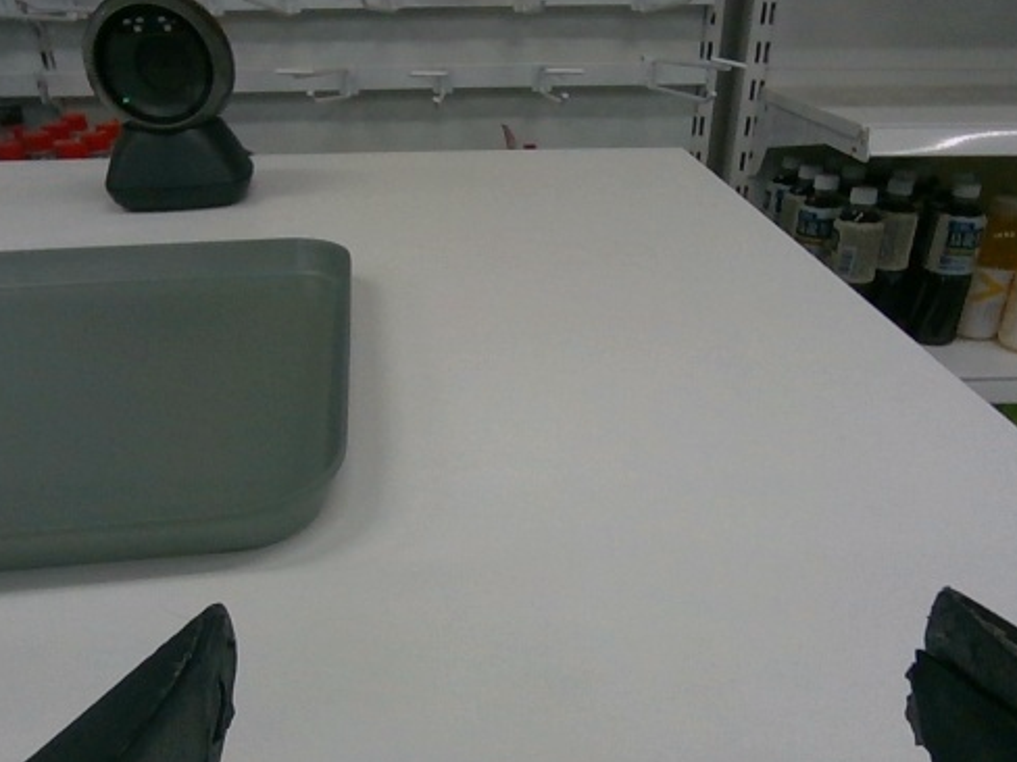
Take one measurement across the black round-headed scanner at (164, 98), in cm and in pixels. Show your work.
True size: about 7.9 cm
Endpoints: (114, 107), (233, 86)
Size in pixels = sqrt((233 - 114)^2 + (107 - 86)^2) = 121 px
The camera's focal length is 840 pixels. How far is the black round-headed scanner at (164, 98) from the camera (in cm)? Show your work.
Distance = focal length * true size / size in pixels = 840 * 7.9 / 121 = 54.8 cm
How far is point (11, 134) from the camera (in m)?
1.16
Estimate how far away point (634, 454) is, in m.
0.31
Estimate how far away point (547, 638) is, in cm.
22.4
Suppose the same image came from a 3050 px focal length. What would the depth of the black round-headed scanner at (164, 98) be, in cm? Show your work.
Distance = focal length * true size / size in pixels = 3050 * 7.9 / 121 = 199.1 cm
